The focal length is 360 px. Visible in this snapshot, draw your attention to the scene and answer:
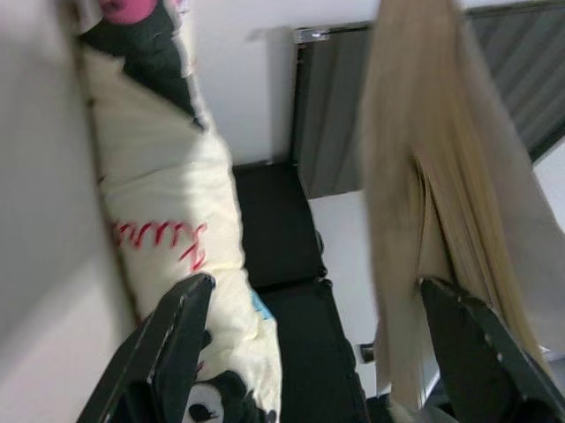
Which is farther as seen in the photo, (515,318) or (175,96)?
(175,96)

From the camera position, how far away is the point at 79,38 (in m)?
0.282

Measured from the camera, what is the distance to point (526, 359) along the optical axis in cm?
7.3

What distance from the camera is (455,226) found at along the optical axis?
0.347ft

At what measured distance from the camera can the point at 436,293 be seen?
0.345ft

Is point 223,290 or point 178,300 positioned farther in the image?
point 223,290

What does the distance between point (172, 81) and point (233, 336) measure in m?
0.245

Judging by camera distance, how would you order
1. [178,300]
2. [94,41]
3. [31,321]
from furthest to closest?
[94,41] > [31,321] > [178,300]

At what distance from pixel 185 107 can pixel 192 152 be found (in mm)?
42

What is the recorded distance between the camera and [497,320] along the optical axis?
0.274 feet

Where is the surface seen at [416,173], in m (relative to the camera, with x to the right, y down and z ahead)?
(0.041, -0.012, 0.112)

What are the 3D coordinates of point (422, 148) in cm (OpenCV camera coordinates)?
(4.3, -2.0, 11.4)

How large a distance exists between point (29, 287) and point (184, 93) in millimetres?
188

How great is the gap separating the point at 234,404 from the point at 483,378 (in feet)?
1.027

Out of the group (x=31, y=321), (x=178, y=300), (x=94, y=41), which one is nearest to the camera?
(x=178, y=300)

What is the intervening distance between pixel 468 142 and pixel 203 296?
93mm

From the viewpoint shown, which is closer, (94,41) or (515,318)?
(515,318)

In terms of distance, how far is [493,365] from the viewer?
0.077 meters

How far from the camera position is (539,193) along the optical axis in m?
0.109

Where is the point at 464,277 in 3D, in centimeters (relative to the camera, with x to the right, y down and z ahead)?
(5.2, 1.9, 10.4)

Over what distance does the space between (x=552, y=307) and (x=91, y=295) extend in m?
0.266

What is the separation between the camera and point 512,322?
9.5 cm

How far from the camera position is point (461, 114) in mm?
111
